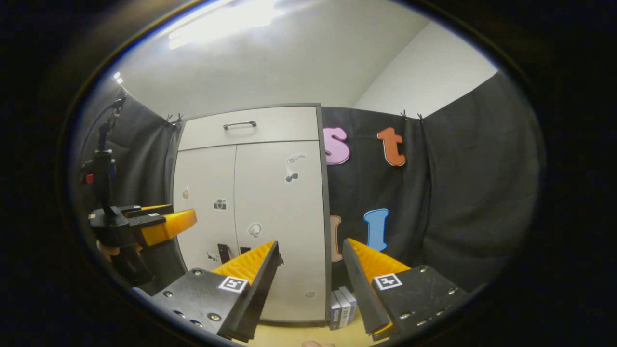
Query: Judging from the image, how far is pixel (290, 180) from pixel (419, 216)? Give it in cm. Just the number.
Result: 83.6
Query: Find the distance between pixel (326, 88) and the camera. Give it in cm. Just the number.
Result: 182.3
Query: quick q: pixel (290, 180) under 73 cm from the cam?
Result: yes
